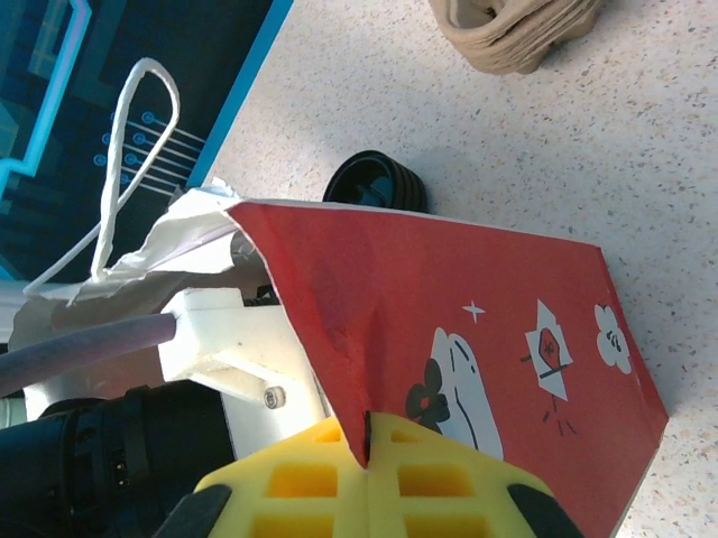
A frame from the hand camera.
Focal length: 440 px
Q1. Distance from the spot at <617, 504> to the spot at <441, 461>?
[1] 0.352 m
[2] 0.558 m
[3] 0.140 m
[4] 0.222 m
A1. 3

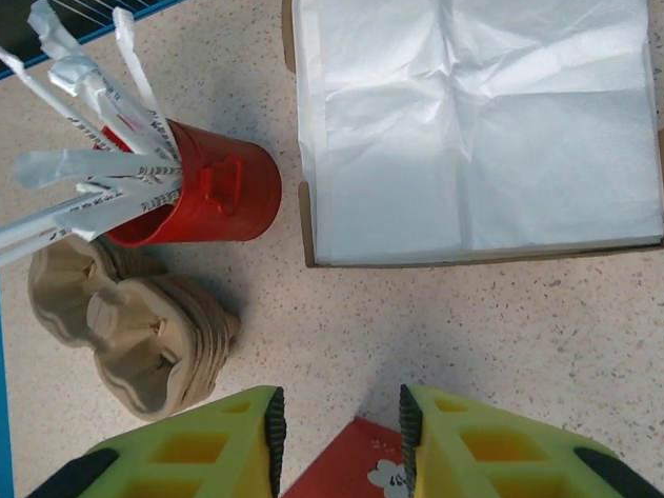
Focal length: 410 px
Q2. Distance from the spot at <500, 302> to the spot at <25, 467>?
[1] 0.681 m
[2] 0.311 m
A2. 1

